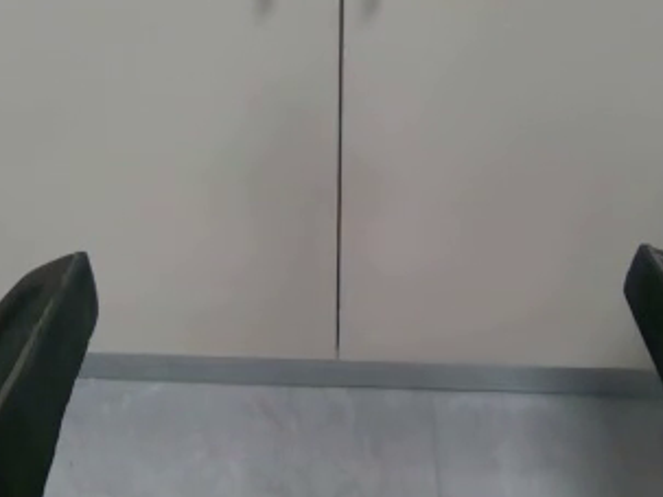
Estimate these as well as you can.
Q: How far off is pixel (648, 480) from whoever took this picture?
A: approx. 0.876 m
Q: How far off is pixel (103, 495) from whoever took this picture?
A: approx. 0.859 m
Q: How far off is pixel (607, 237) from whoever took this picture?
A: approx. 0.738 m
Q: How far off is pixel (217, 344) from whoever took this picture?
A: approx. 0.870 m
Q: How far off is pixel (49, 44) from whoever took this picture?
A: approx. 0.624 m
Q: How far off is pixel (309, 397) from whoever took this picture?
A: approx. 0.991 m
